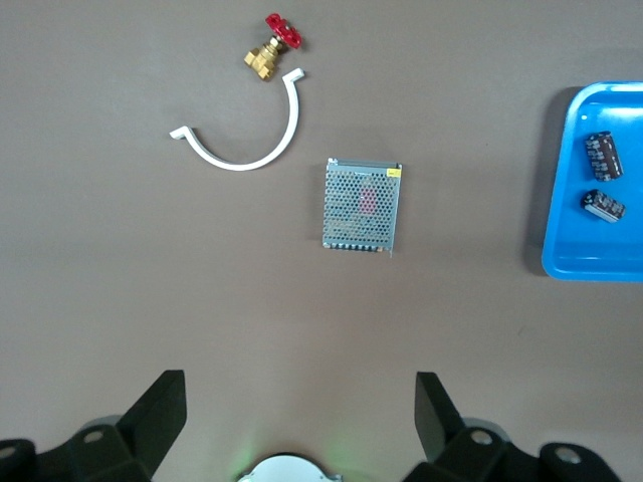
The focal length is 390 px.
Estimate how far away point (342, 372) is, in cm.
64.7
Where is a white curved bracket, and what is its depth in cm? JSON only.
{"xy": [184, 133], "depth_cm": 52.6}
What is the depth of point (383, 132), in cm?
53.7
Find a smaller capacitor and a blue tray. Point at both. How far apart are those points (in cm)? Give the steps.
Smaller capacitor: pixel (595, 201), depth ≈ 52.1 cm
Blue tray: pixel (588, 248), depth ≈ 56.9 cm
Gap across the image ≈ 6.8 cm
Depth gap = 56.9 - 52.1 = 4.8 cm
Straight-line distance = sqrt(gap across the image^2 + depth gap^2) = sqrt(6.8^2 + 4.8^2) = 8.3 cm
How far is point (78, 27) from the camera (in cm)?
51.7
